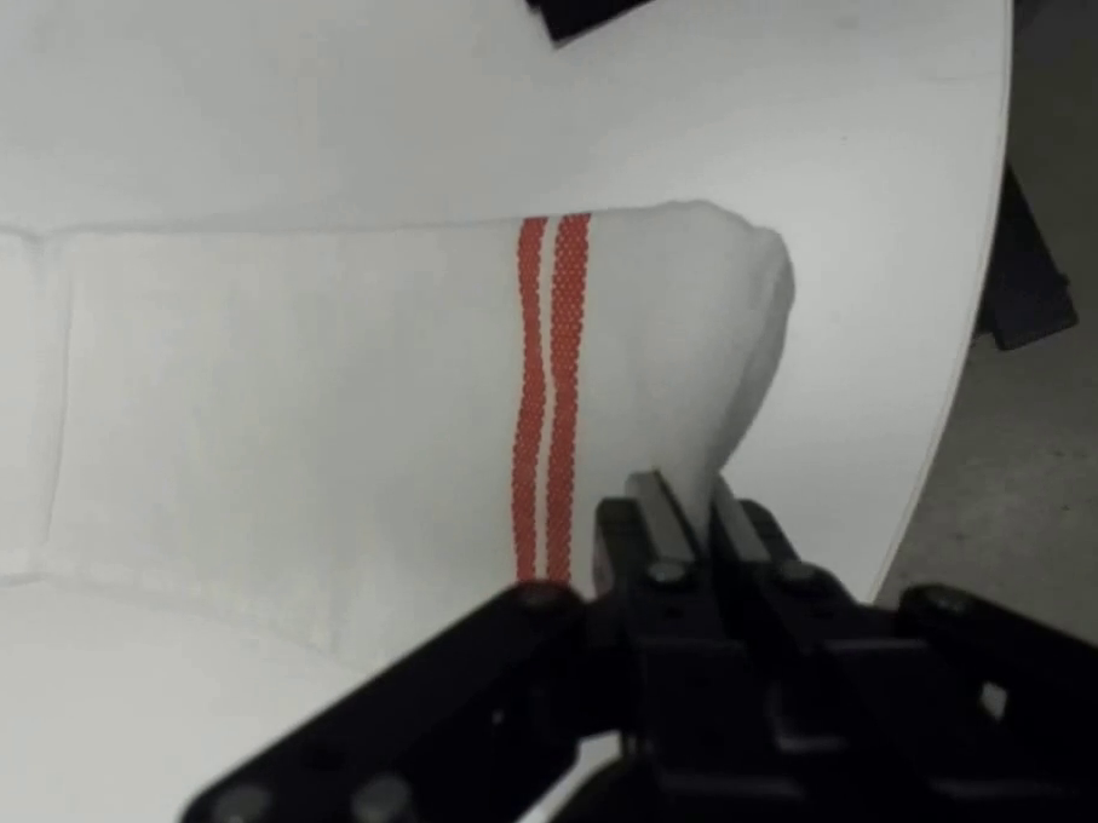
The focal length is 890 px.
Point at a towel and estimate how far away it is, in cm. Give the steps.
Pixel: (298, 431)
Edges: (258, 232), (270, 628)
Apparent span = √((270 − 258)² + (628 − 232)²) = 396 px
Actual span ≈ 15.2 cm
Depth = focal length × actual span ÷ apparent span = 890 × 15.2 ÷ 396 = 34.2 cm
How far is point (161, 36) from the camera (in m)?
0.344
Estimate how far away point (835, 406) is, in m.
0.298
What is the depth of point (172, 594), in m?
0.361
